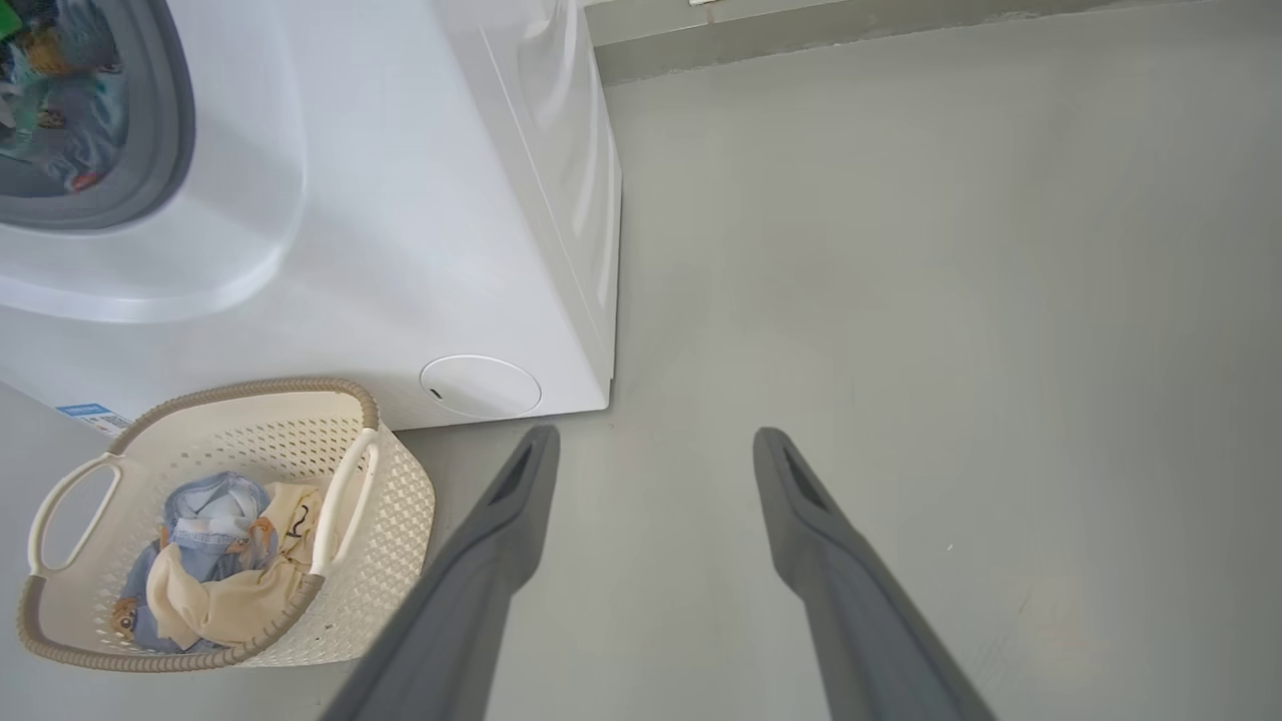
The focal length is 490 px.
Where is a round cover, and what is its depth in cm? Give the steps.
Position in the image: (481, 385)
Edges: (422, 371), (538, 402)
Apparent size = √((538 − 422)² + (402 − 371)²) = 120 px
Real size ≈ 10.3 cm
Depth = focal length × real size ÷ apparent size = 490 × 10.3 ÷ 120 = 42.1 cm
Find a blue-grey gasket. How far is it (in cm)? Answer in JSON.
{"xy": [151, 120], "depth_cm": 25.3}
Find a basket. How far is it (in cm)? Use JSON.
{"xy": [251, 393], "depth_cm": 41.9}
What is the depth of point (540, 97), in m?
0.340
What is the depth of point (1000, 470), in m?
0.380
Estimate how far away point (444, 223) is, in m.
0.295
